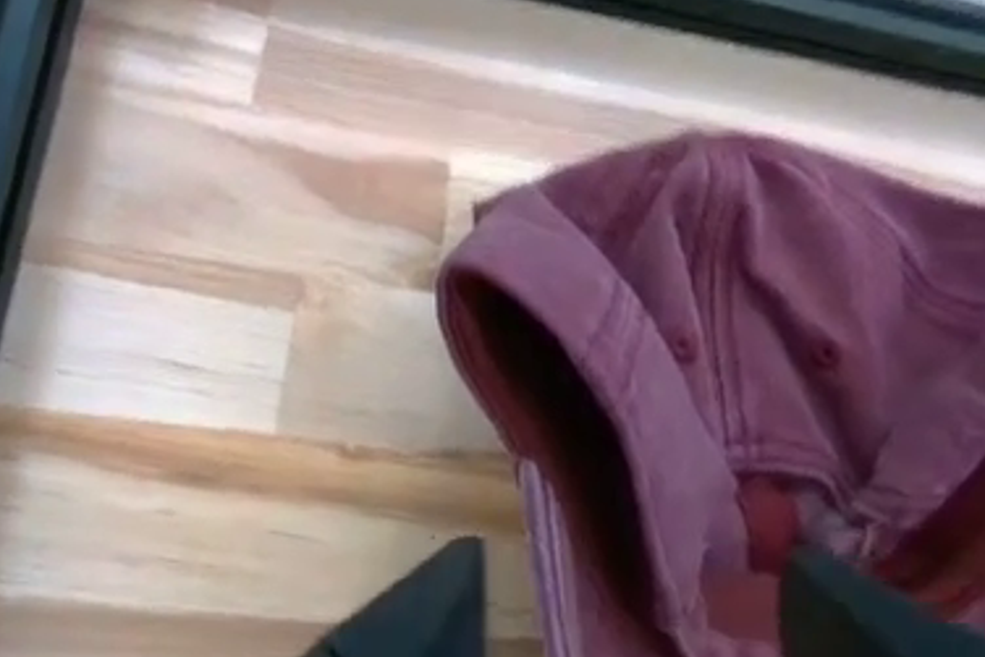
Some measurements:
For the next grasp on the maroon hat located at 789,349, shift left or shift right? I'd say right.
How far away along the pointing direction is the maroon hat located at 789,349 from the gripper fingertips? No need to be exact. Approx. 5 inches.
